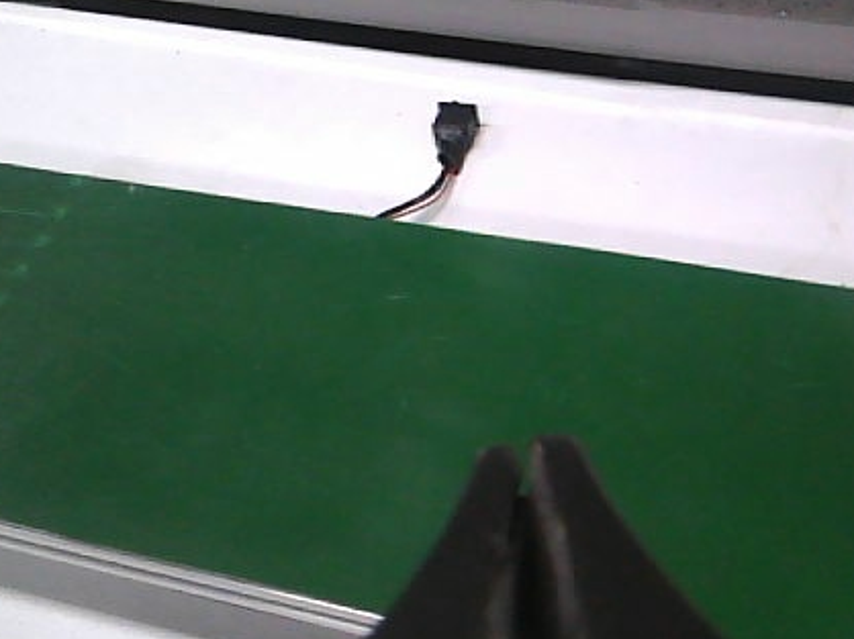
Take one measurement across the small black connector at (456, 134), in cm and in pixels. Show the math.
Physical size ~ 3.6 cm
Edge pixels: (456, 103), (456, 172)
Size in the image = 172 - 103 = 69 px
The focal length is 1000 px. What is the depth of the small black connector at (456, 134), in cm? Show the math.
Depth = focal length * physical size / size in the image = 1000 * 3.6 / 69 = 52.2 cm
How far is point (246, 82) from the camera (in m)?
0.566
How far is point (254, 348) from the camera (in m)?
0.360
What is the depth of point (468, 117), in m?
0.509
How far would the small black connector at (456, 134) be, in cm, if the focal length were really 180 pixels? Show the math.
Depth = focal length * physical size / size in the image = 180 * 3.6 / 69 = 9.4 cm
